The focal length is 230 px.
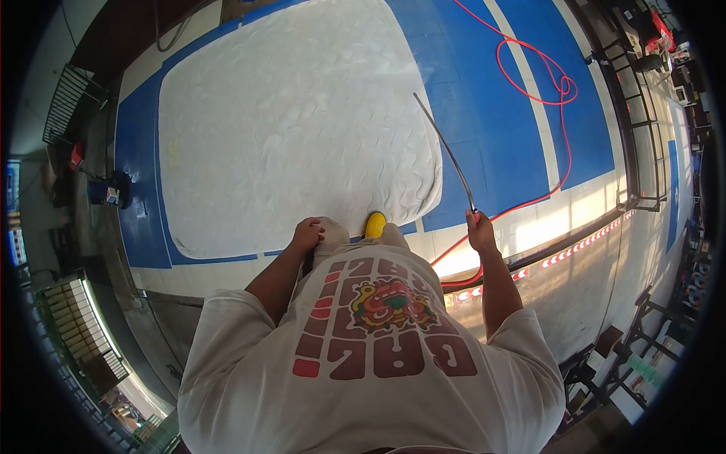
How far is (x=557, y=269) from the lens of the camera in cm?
118.4

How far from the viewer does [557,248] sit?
121.4 cm

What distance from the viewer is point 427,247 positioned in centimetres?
129.9

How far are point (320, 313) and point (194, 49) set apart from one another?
2.079 meters

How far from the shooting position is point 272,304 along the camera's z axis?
0.362 meters

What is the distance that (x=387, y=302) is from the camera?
284 mm

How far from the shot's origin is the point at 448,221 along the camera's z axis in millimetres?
1301

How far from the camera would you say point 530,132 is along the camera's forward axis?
1.192 metres

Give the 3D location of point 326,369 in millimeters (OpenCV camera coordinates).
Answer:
(-35, 173, 174)

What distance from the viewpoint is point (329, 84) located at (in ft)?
4.164

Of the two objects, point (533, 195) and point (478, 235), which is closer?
point (478, 235)

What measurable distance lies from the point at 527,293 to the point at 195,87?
287.3cm

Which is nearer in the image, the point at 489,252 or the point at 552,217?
the point at 489,252

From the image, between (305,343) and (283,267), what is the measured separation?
0.944ft

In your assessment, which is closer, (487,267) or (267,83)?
(487,267)

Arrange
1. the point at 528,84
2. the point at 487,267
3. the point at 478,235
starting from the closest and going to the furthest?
the point at 487,267 → the point at 478,235 → the point at 528,84

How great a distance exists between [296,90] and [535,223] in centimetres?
176.0

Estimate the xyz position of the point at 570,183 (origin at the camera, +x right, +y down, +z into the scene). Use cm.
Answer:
(149.7, -5.3, 117.4)

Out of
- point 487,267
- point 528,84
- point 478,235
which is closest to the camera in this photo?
point 487,267

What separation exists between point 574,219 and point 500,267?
4.985 feet

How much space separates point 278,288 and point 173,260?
1764 mm

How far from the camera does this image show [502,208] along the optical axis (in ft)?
4.138

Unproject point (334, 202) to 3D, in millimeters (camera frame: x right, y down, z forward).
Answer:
(-160, 65, 1283)
